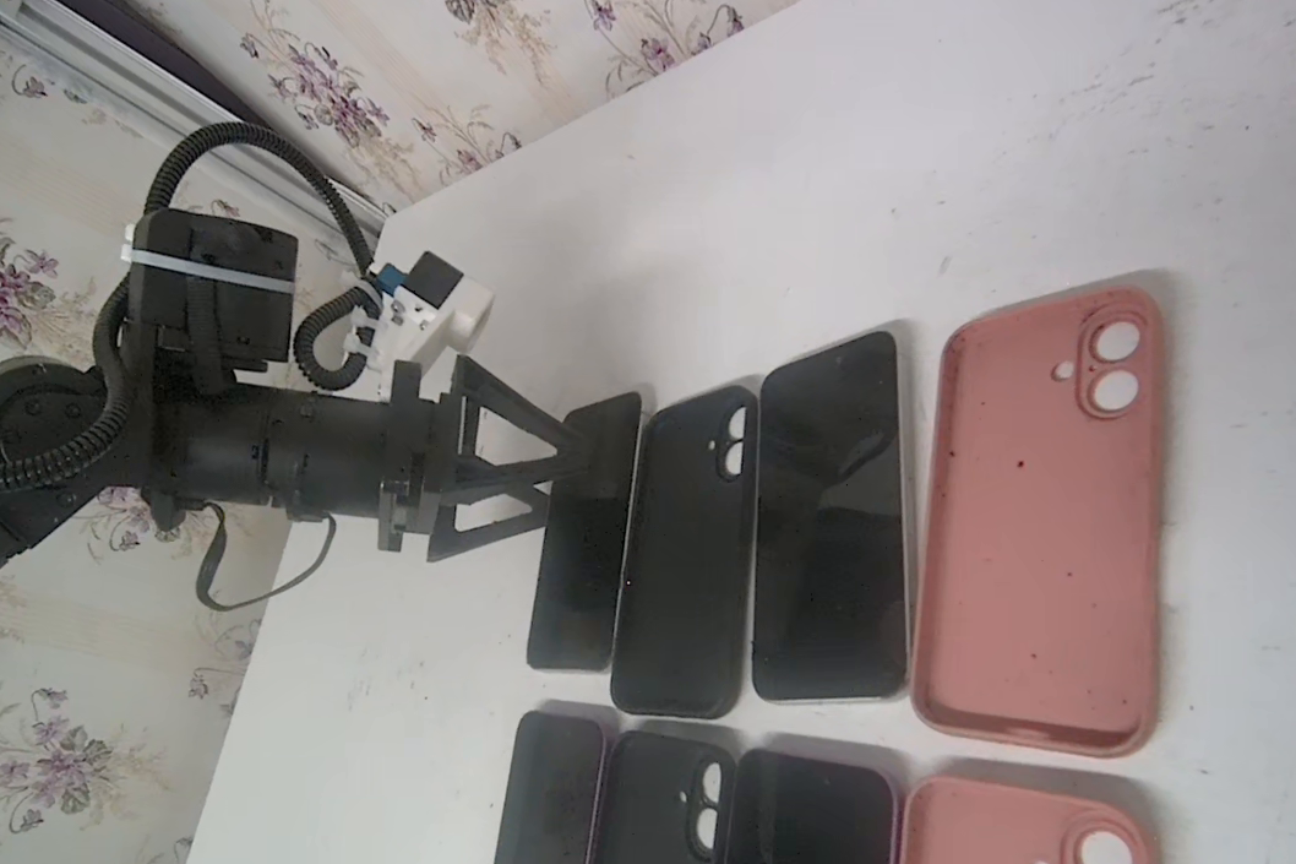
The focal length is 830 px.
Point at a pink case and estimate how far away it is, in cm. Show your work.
Pixel: (1049, 527)
Edges: (1033, 747), (1041, 298)
Size in the image = √((1041 − 1033)² + (747 − 298)²) = 449 px
Actual size ≈ 15.5 cm
Distance = focal length × actual size / size in the image = 830 × 15.5 / 449 = 28.7 cm
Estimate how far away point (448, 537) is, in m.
0.481
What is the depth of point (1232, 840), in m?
0.230
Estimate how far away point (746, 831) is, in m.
0.331
